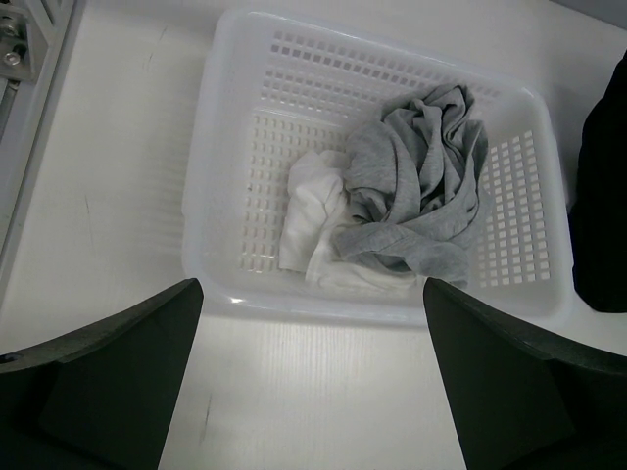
Looking through the camera, the spot at pixel column 162, row 228 is about 36 cm away.
Looking through the camera, the spot at pixel column 423, row 419 is about 39 cm away.
Looking through the camera, the spot at pixel column 520, row 168 is about 41 cm away.
Looking through the camera, the spot at pixel column 80, row 115 is about 36 cm away.
Looking through the camera, the spot at pixel column 342, row 102 is about 42 cm away.
Looking through the camera, the spot at pixel column 5, row 369 is about 6 cm away.
